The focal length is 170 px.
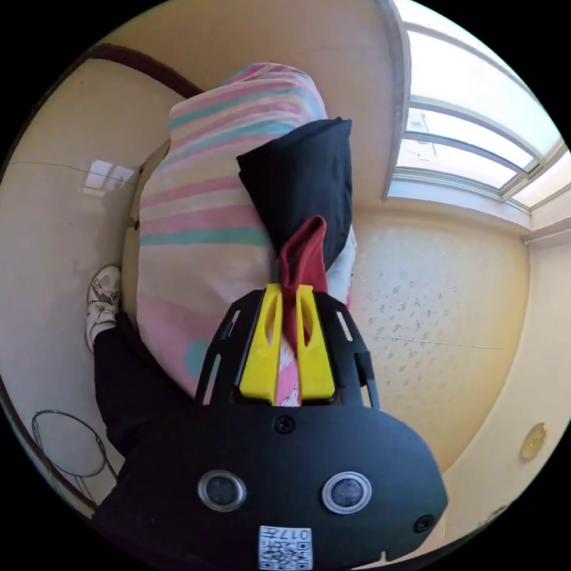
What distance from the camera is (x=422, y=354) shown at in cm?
134.2

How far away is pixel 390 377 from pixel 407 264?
3.927 ft

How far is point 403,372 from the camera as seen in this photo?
144.4 cm

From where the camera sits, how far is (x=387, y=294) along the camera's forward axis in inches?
59.98

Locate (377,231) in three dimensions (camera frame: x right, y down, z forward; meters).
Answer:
(0.907, -0.536, 1.532)

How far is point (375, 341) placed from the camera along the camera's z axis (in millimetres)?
1592

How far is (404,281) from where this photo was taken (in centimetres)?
144.1

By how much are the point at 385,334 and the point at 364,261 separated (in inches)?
30.54

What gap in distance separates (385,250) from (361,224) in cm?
35.2

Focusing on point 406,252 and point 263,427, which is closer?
point 263,427

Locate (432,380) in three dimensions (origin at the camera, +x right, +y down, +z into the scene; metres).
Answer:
(1.553, 1.005, 1.276)

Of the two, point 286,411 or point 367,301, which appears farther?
point 367,301

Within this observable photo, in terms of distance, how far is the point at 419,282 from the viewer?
1.367m

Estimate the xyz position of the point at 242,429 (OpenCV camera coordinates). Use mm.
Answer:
(-14, 45, 43)

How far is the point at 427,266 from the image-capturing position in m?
1.321

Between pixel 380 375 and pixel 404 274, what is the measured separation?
3.566ft

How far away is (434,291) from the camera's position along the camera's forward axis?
1.294m

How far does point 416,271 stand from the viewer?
1.381m

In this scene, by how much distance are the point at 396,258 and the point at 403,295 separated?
0.367 meters

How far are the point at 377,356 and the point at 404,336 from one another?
354 mm
